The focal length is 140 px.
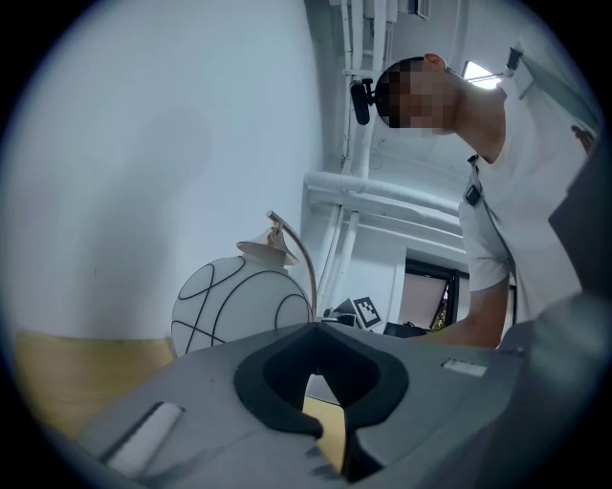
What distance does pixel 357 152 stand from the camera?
154.8cm

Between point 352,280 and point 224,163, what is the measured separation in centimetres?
127.8

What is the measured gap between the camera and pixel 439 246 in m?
1.326

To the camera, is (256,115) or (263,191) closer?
(256,115)

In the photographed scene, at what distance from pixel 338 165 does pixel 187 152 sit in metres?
1.813

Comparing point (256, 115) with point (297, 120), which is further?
point (297, 120)

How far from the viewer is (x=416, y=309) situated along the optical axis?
1508 mm

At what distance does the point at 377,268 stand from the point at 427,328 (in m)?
1.319

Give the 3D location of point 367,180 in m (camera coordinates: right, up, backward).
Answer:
(0.497, 0.536, -1.112)

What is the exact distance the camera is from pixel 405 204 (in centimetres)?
119.4

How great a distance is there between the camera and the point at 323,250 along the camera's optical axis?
1233mm

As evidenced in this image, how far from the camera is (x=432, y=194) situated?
1471mm

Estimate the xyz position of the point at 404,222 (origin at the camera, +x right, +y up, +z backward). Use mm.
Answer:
(1048, 243, -1396)

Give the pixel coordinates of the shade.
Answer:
(238,306)

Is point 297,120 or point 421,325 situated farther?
point 421,325

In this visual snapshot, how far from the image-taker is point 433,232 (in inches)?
52.63

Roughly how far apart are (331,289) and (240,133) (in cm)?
114.7

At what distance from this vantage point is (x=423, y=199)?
1.000 m
